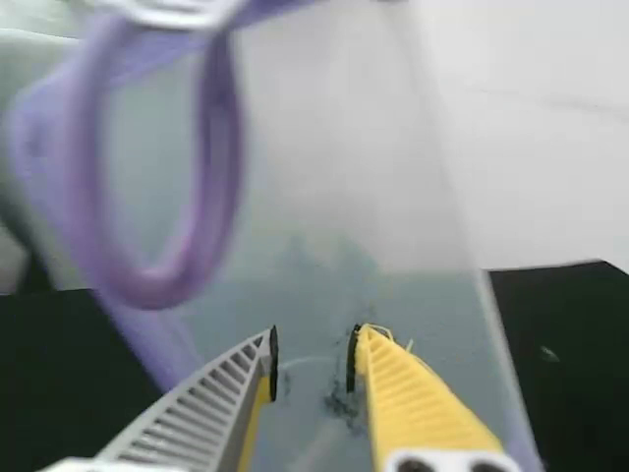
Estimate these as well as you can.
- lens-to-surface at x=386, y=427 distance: 3.4 inches.
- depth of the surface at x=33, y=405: 12.7 inches.
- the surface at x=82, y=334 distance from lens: 15.5 inches.
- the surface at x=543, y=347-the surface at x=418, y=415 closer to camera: The surface at x=418, y=415.
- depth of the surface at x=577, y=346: 18.4 inches.
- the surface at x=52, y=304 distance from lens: 16.7 inches.
